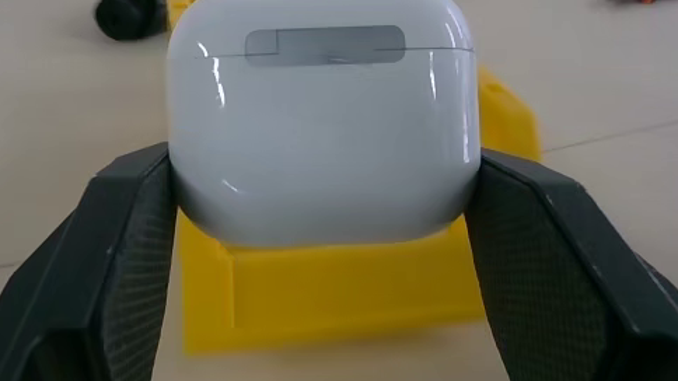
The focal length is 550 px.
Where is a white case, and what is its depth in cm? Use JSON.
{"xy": [325, 105], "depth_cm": 8.9}
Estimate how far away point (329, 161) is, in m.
0.088
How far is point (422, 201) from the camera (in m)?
0.089
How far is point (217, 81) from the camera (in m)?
0.089
